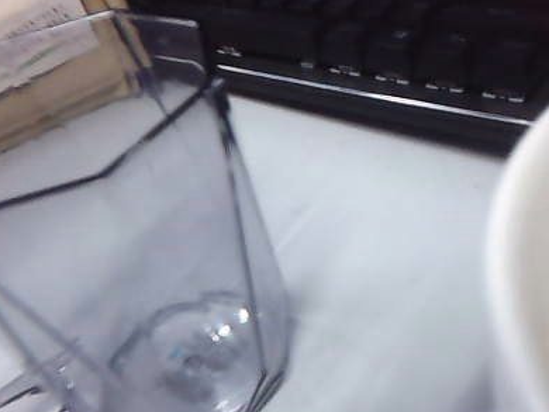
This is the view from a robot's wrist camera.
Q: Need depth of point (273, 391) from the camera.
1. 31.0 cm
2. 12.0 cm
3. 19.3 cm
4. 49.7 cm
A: 3.
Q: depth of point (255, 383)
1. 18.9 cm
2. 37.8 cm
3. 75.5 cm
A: 1.
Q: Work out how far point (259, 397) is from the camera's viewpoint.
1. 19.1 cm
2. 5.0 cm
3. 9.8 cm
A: 1.
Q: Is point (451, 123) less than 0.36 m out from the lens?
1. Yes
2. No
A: 1.
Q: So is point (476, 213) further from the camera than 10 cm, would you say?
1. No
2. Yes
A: 2.
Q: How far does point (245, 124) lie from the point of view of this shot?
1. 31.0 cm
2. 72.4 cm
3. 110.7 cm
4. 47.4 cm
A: 1.
